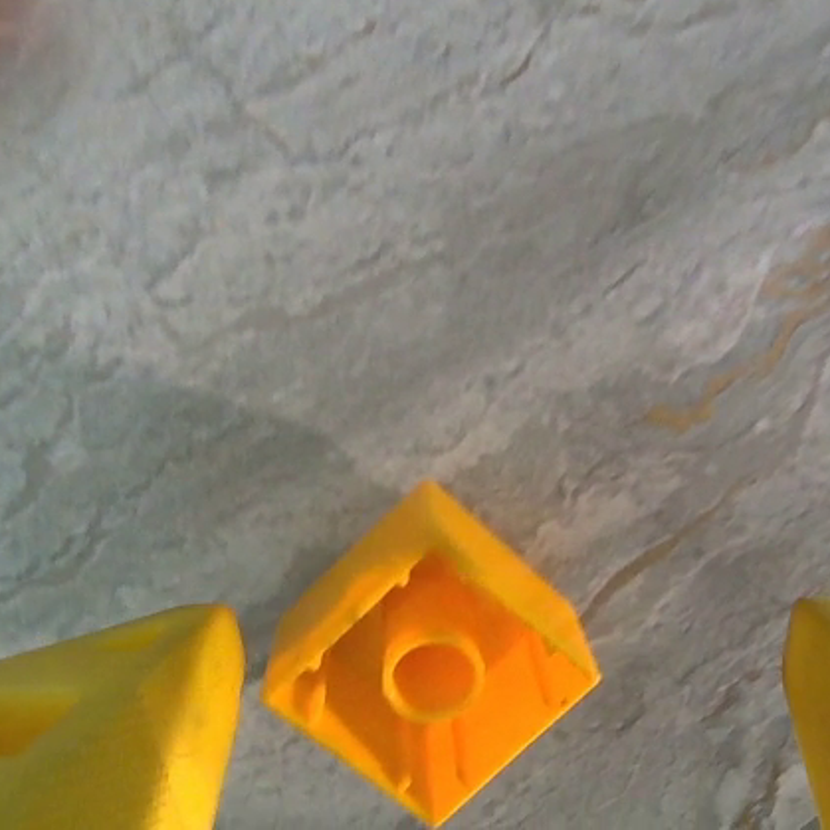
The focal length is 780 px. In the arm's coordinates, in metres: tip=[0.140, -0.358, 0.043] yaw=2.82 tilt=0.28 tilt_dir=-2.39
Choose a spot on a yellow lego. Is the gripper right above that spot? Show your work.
Yellow lego: at (430, 672)
Spot straight below the gripper: (498, 601)
Offset right in the picture ~ -0.009 m
Offset up in the picture ~ -0.009 m
Picture right, in the arm's axes = (cos(yaw), sin(yaw)) = (cos(2.82), sin(2.82)) = (-0.949, 0.316)
Picture up, in the arm's axes = (-sin(yaw), cos(yaw)) = (-0.316, -0.949)
Move = offset right * picture right + offset up * picture up = -0.009 * (-0.949, 0.316) + (-0.009) * (-0.316, -0.949) = (0.011, 0.006) m
Target = tip + move = (0.140, -0.358) + (0.011, 0.006) = (0.151, -0.352) m
Length of the move = sqrt(0.011**2 + 0.006**2) = 0.013 m
Lined up (within 0.02 m)? 0.013 < 0.02, so yes
